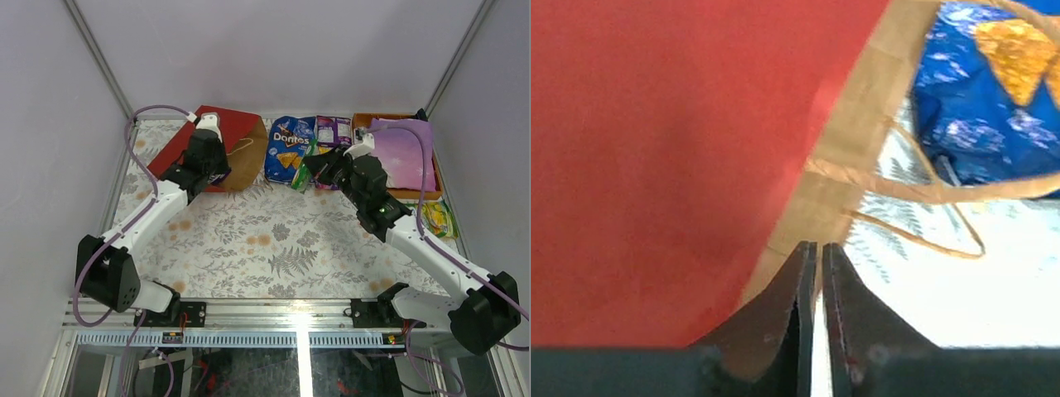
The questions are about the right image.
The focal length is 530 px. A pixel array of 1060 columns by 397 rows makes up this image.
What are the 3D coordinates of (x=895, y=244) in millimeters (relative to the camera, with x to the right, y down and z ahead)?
(67, 30, 350)

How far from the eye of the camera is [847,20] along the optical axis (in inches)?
6.66

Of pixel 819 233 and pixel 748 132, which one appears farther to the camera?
pixel 819 233

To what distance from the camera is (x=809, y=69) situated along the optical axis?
0.164 meters

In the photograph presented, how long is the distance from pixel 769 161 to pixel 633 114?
0.142ft

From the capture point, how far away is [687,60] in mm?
164

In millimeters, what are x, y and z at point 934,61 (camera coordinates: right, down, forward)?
(95, -93, 351)

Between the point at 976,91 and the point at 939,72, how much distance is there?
2.8cm

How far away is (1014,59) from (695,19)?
26.8 centimetres

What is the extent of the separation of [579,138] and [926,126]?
0.240 m

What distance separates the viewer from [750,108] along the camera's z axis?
16.2cm

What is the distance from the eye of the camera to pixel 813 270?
5.11 inches

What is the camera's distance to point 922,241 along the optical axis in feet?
1.051

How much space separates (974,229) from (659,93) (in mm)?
261

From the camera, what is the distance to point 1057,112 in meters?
0.361

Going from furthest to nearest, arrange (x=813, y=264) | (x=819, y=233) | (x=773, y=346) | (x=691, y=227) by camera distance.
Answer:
(x=819, y=233), (x=691, y=227), (x=813, y=264), (x=773, y=346)

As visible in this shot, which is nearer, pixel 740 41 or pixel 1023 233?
pixel 740 41

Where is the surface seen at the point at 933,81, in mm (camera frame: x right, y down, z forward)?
(93, -79, 350)

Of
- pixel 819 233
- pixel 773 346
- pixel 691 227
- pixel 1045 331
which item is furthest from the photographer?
pixel 1045 331

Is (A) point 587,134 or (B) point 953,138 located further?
(B) point 953,138

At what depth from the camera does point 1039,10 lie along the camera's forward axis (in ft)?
1.180

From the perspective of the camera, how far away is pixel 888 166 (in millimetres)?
357

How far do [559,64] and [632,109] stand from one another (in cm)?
2.8
